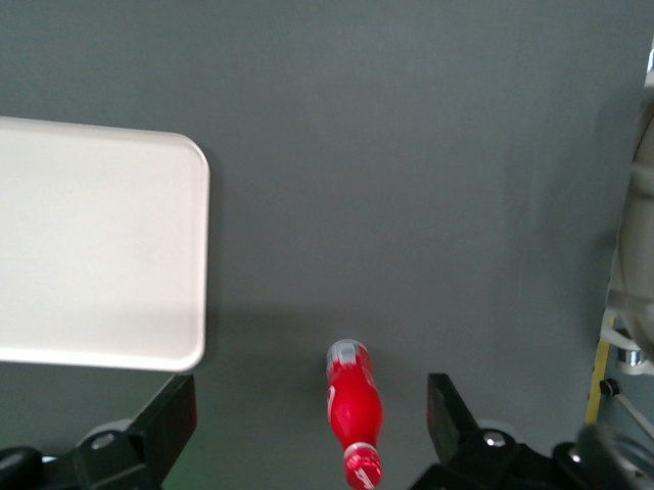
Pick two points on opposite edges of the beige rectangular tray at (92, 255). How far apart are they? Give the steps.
Real size ≈ 27.3 cm
Edge pixels: (98, 366), (105, 127)
Size in the image = sqrt((105 - 98)^2 + (366 - 127)^2) = 239 px
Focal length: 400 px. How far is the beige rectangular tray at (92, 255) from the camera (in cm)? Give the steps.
Depth = focal length * real size / size in the image = 400 * 27.3 / 239 = 45.7 cm
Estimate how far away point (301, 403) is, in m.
0.48
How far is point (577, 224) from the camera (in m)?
0.46
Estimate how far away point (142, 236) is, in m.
0.43
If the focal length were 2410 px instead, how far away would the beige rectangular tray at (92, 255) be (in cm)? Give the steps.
Depth = focal length * real size / size in the image = 2410 * 27.3 / 239 = 275.3 cm
